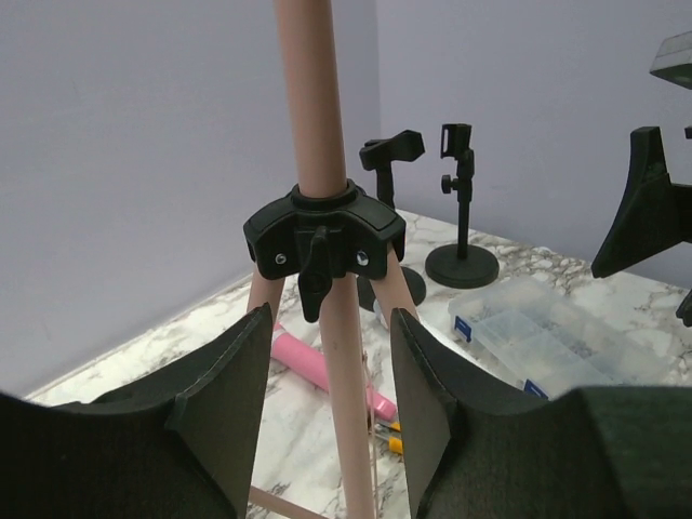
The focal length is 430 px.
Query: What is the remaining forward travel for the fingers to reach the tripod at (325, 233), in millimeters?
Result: 26
